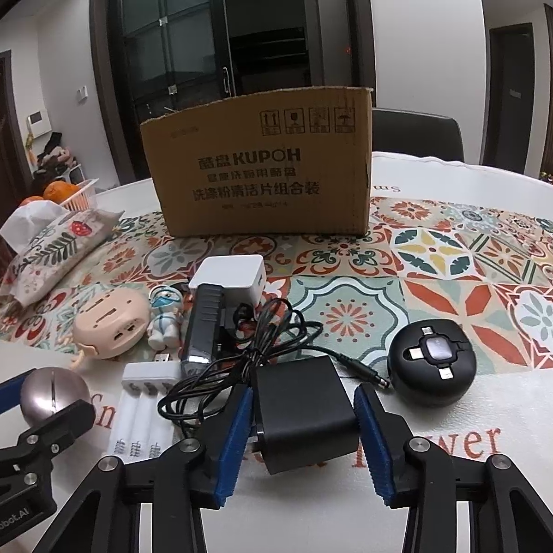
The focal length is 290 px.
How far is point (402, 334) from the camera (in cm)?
15.7
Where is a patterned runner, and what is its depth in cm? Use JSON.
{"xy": [483, 286], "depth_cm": 21.4}
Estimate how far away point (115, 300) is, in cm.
18.6
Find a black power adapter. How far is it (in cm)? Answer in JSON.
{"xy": [303, 416], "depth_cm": 10.7}
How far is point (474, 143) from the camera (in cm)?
108.8
